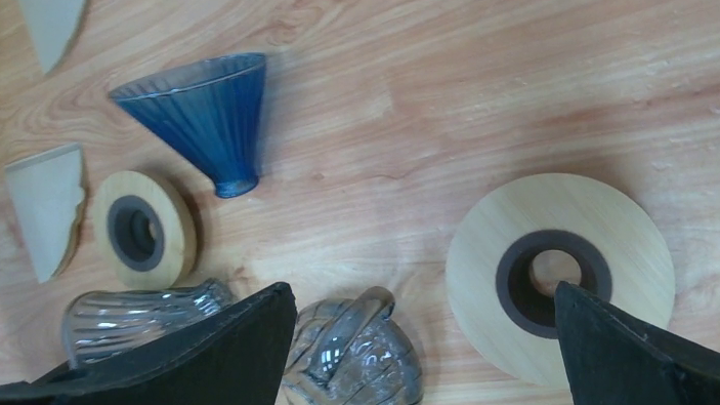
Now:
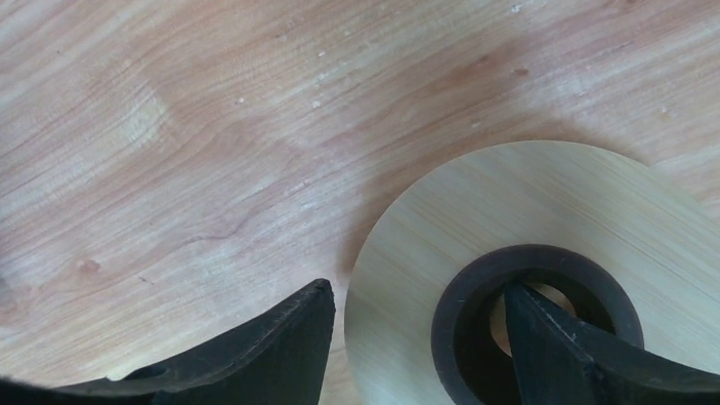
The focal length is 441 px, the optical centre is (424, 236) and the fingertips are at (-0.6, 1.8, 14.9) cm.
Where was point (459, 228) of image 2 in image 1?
[529, 212]
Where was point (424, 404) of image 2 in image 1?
[483, 301]
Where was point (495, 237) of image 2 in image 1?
[548, 222]
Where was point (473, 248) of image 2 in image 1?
[535, 225]
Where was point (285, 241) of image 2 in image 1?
[428, 188]
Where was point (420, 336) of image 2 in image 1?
[491, 263]
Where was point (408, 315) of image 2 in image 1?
[487, 250]
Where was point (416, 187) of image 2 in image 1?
[513, 183]
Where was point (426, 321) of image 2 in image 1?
[497, 256]
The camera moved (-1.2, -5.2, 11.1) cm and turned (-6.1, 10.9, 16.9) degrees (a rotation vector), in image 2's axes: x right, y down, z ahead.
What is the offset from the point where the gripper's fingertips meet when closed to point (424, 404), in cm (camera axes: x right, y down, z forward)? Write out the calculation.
In image 1: (483, 301)
Lens distortion: small
Without the rotation = (483, 301) rotated by (6.1, -10.9, -16.9) degrees = (409, 246)
Shift in y = 246 - 404 = -158 px
Pixels from centre = 246 - 236 = 10 px
Depth = (focal length * move down - pixels from centre * move ahead) / shift = (441 * (-5.2) - 10 * 11.1) / (-158) = (-2293.2 - 111) / (-158) = -2404.2 / (-158) = 15.2 cm
Right of the camera = (x - centre x) * depth / focal length = (424 - 424) * 15.2 / 441 = 0.0 cm
Down from the camera = (y - centre y) * depth / focal length = (404 - 236) * 15.2 / 441 = 5.8 cm
From the fingertips = (right, down, depth) - fingertips = (0.0, 5.8, 15.2) - (-0.6, 1.8, 14.9) = (0.6, 4.0, 0.3) cm
Between the fingers? no
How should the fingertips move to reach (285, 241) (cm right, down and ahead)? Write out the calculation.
In image 1: (428, 188)
Lens distortion: small
Without the rotation = (428, 188) rotated by (6.1, -10.9, -16.9) degrees = (322, 152)
Shift in y = 152 - 241 = -89 px
Pixels from centre = 152 - 236 = -84 px
Depth = (focal length * move down - pixels from centre * move ahead) / shift = (441 * (-5.2) - (-84) * 11.1) / (-89) = (-2293.2 - (-932.4)) / (-89) = -1360.8 / (-89) = 15.3 cm
Right of the camera = (x - centre x) * depth / focal length = (285 - 424) * 15.3 / 441 = -4.8 cm
Down from the camera = (y - centre y) * depth / focal length = (241 - 236) * 15.3 / 441 = 0.2 cm
From the fingertips = (right, down, depth) - fingertips = (-4.8, 0.2, 15.3) - (-0.6, 1.8, 14.9) = (-4.2, -1.6, 0.4) cm
Between the fingers? maybe
